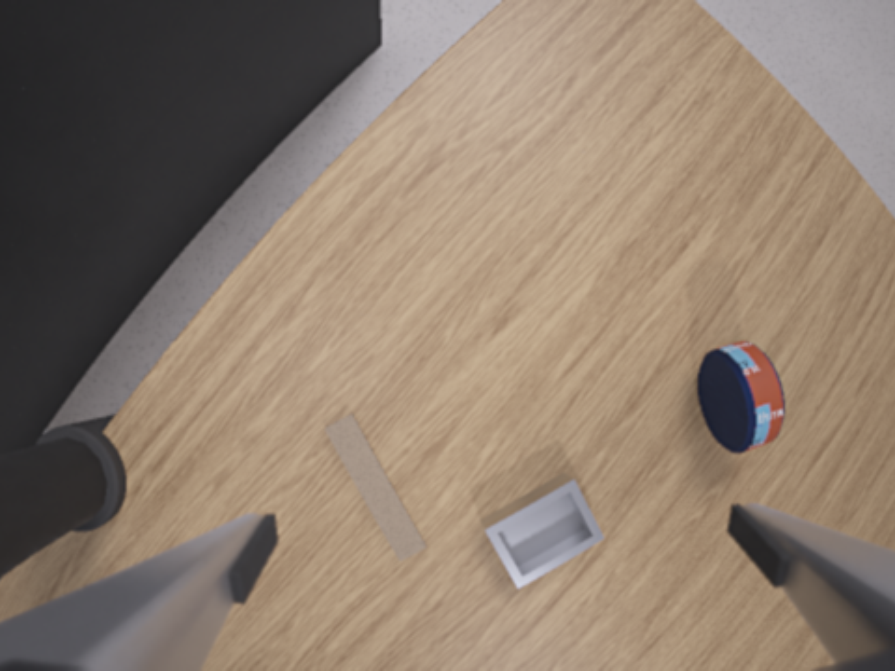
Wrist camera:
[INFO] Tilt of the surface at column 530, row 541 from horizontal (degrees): 0
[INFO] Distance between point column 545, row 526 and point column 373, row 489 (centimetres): 13.8
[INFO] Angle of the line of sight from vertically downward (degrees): 5
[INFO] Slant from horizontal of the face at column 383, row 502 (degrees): 0
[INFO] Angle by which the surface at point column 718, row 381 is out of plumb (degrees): 0
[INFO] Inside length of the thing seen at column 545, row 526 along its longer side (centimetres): 6.3
